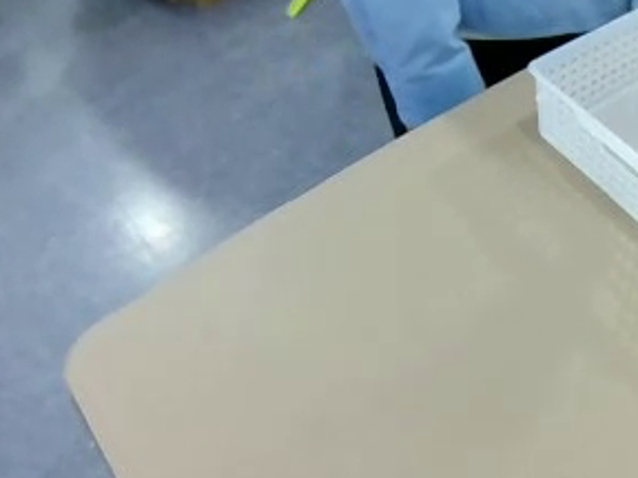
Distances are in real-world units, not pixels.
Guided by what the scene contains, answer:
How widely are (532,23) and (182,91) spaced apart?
1521mm

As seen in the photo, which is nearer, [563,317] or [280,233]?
[563,317]

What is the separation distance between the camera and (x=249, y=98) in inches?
82.64

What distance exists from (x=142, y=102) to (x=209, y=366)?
1716 mm

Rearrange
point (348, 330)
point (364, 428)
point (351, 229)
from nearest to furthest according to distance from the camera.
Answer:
point (364, 428), point (348, 330), point (351, 229)

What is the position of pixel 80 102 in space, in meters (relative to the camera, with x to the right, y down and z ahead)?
(-0.690, -0.394, 2.233)

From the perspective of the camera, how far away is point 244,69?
2.17 m

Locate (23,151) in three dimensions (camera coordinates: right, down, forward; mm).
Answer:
(-835, -254, 2158)

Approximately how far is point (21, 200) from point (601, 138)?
178.8 cm

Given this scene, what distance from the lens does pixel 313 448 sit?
52.3 cm

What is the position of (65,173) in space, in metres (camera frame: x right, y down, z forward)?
(-0.675, -0.179, 2.065)

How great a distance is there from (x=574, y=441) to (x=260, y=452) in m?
0.21

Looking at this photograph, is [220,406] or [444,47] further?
[444,47]

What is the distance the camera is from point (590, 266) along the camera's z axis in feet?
1.86

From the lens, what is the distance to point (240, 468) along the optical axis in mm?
524

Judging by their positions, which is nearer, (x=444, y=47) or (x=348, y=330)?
(x=348, y=330)

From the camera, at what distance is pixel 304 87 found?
6.843 ft

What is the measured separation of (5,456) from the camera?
1.59m

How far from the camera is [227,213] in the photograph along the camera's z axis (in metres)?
1.87

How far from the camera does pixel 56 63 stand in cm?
237.9

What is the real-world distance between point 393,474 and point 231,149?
1565mm

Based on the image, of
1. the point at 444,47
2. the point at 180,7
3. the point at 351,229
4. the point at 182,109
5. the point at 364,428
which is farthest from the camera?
the point at 180,7

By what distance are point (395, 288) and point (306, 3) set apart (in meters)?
1.87
